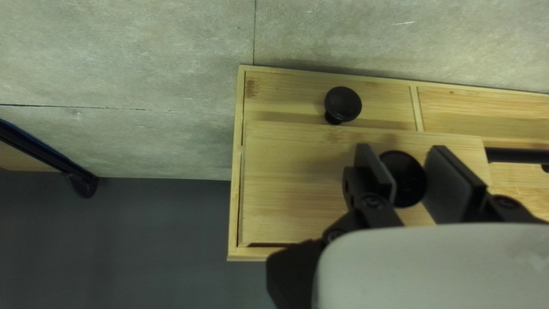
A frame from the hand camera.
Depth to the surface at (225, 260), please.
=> Its depth is about 63.0 cm.
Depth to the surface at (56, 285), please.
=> Its depth is about 59.2 cm.
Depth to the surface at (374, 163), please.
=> Its depth is about 13.4 cm.
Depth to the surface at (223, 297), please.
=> Its depth is about 61.1 cm.
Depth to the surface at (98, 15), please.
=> Its depth is about 22.3 cm.
